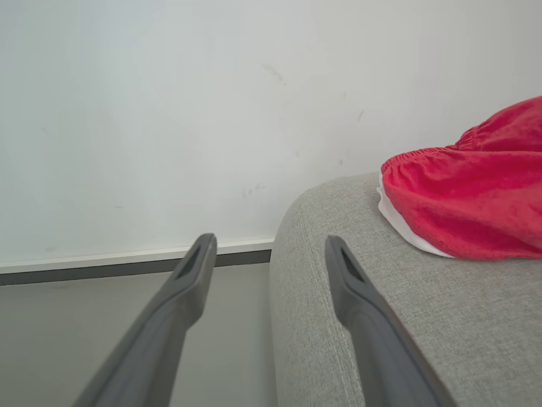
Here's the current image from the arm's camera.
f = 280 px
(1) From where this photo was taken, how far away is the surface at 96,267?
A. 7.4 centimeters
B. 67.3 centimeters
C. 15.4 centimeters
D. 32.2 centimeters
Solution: B. 67.3 centimeters
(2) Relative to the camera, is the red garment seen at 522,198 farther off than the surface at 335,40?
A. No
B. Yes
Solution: A. No
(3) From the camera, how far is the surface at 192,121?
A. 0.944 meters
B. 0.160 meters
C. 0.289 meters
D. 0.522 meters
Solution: D. 0.522 meters
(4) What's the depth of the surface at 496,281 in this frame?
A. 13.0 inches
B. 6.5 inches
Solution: B. 6.5 inches
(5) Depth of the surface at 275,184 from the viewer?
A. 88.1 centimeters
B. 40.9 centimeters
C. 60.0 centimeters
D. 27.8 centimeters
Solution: C. 60.0 centimeters
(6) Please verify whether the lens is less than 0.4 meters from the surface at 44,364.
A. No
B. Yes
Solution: A. No
